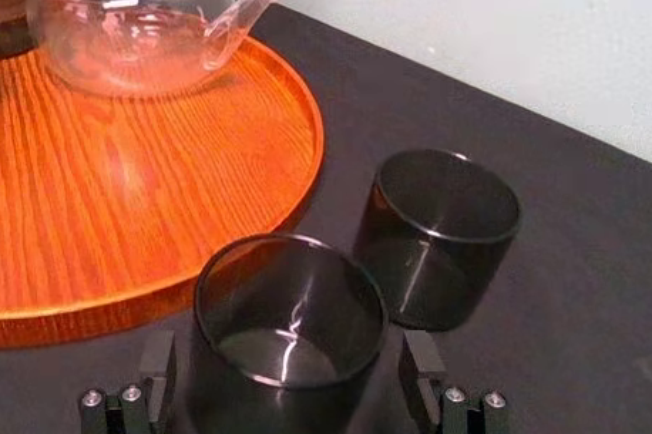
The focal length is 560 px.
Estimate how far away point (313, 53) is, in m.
0.479
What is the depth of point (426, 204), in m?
0.286
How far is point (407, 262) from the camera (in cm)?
23.5
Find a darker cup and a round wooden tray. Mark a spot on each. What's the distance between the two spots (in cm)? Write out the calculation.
Darker cup: at (429, 266), depth ≈ 23.1 cm
Round wooden tray: at (61, 221), depth ≈ 27.8 cm
Gap in the image plane ≈ 17.0 cm
Depth gap = 27.8 − 23.1 = 4.7 cm
Straight-line distance = √(gap in the image plane² + depth gap²) = √(17.0² + 4.7²) = 17.6 cm
